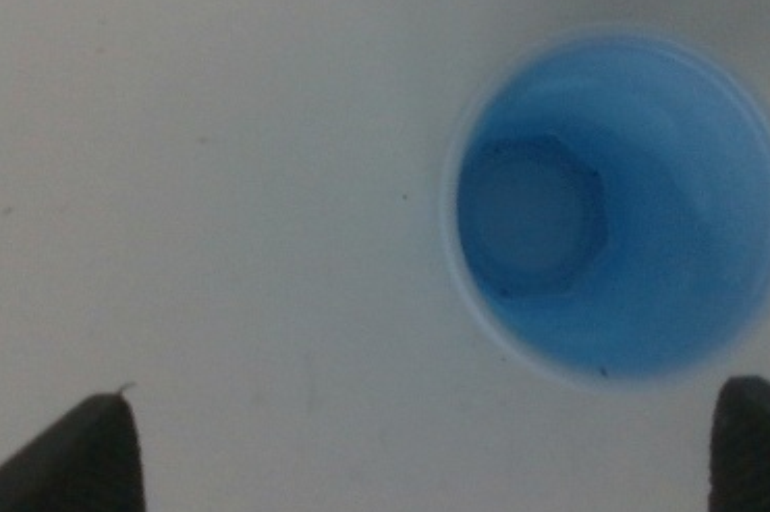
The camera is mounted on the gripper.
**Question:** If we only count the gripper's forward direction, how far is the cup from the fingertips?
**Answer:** 5.4 inches

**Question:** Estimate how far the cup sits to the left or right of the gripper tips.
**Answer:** 2.3 inches right

